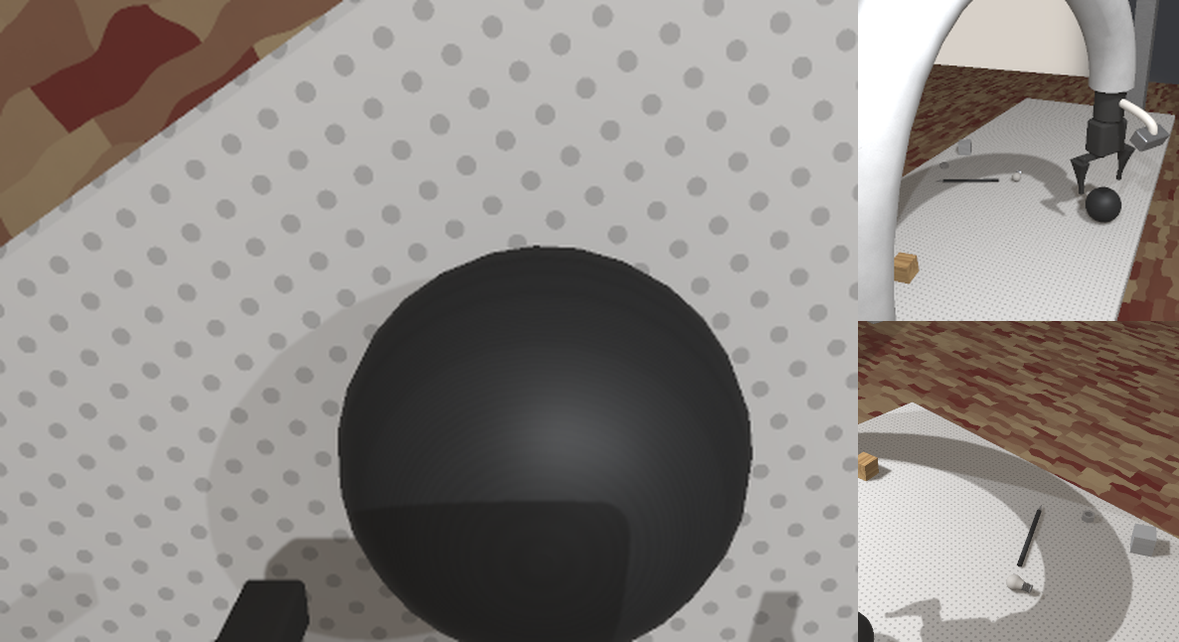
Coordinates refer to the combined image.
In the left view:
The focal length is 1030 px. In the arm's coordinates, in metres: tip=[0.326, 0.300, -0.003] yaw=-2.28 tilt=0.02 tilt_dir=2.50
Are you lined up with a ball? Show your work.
Ball: at (545, 452)
Where the gripper would land: (637, 543)
Error right in the image: about -0.012 m
Error up in the image: about 0.013 m
Image right, in the arm's axes = (cos(yaw), sin(yaw)) = (cos(-2.28), sin(-2.28)) = (-0.651, -0.759)
Image up, in the arm's axes = (-sin(yaw), cos(yaw)) = (0.759, -0.651)
Move = error right * image right + error up * image up = -0.012 * (-0.651, -0.759) + 0.013 * (0.759, -0.651) = (0.018, 0.001) m
Goal = tip + move = (0.326, 0.300) + (0.018, 0.001) = (0.344, 0.301) m
Length of the move = sqrt(0.018^2 + 0.001^2) = 0.018 m
Lined up (within 0.02 m)? 0.018 < 0.02, so yes
